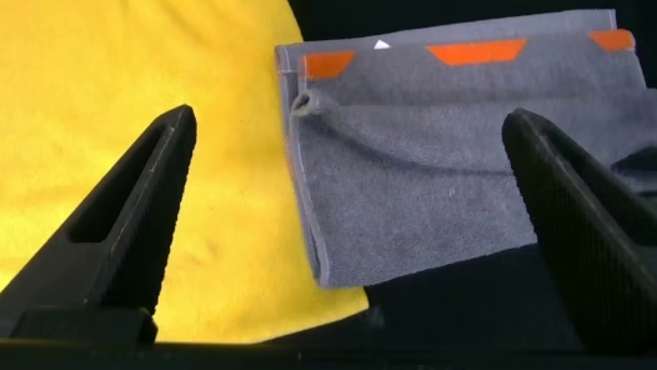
From where the picture was taken, the surface at (424, 15) is about 32.5 cm away.
The straight-line distance between the surface at (591, 210) and the surface at (410, 183) is 20.6 cm.
Of the surface at (591, 210) and the surface at (337, 318), the one nearer the lens is the surface at (591, 210).
The actual distance between the surface at (424, 15) and the surface at (15, 58) is close to 29.6 cm.
The distance between the lens and the surface at (361, 315) is 28.8 cm.
